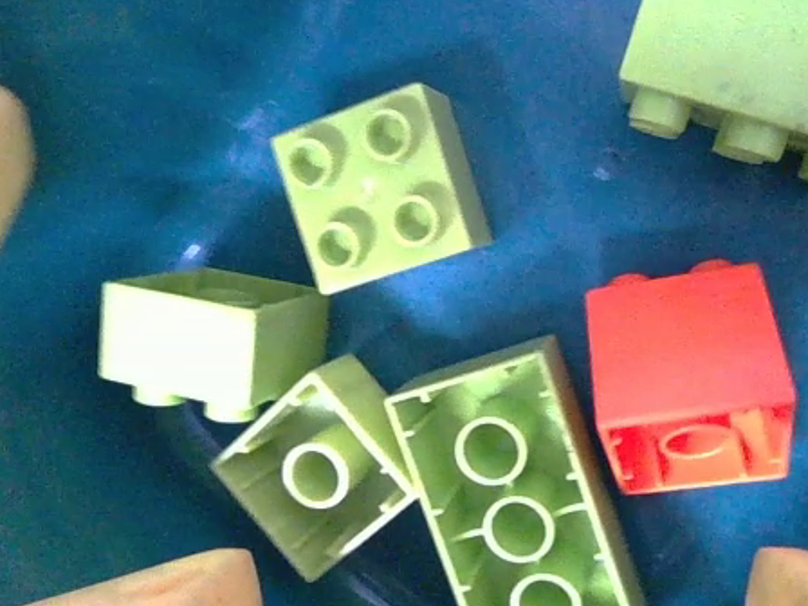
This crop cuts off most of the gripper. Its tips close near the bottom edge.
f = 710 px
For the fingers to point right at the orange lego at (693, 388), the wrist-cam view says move up.
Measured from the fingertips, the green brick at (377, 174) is 3 inches away.
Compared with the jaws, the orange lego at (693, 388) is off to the right.
